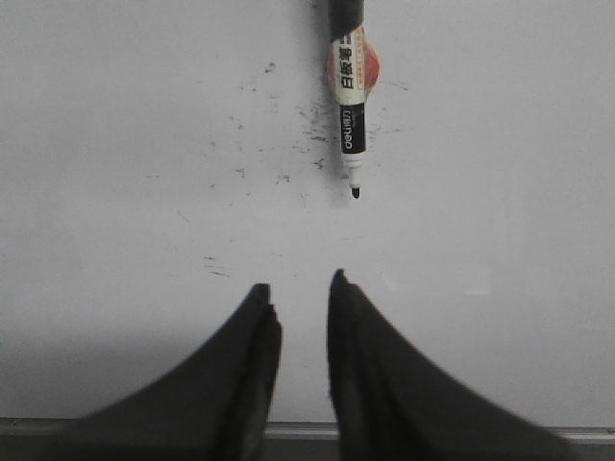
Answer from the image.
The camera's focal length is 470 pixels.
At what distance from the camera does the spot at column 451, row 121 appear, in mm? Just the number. 279
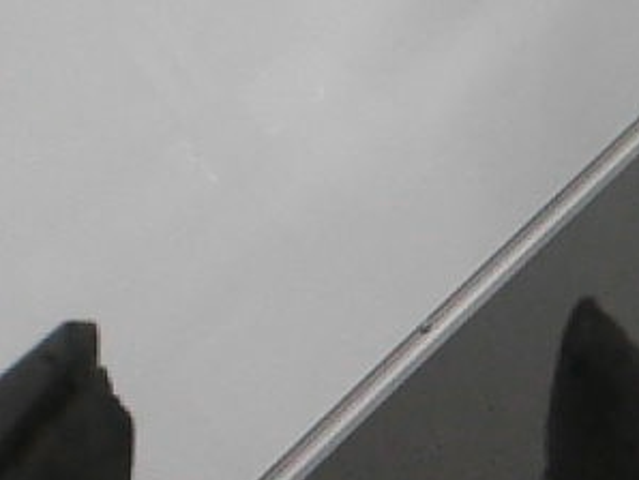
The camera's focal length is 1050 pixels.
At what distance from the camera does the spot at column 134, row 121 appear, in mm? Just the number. 343
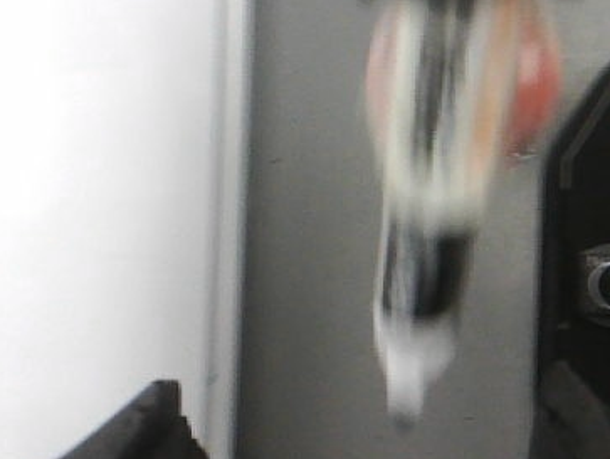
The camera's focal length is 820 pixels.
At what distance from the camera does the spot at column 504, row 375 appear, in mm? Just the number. 1027
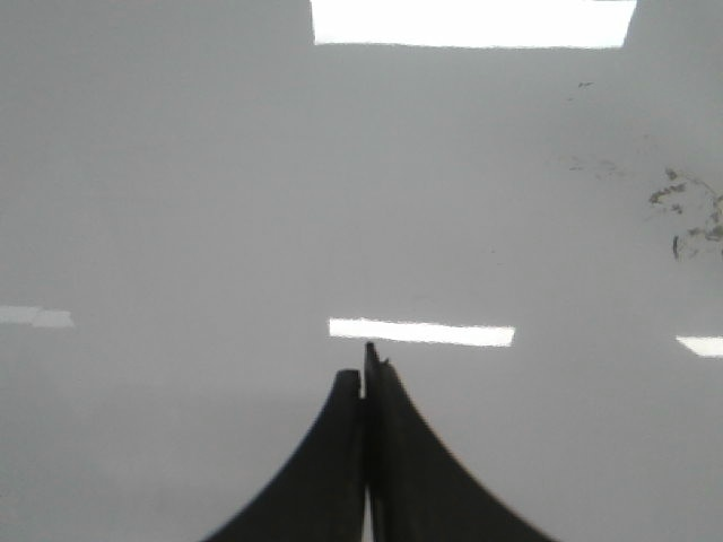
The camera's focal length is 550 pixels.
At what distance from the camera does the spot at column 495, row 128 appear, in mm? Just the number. 358
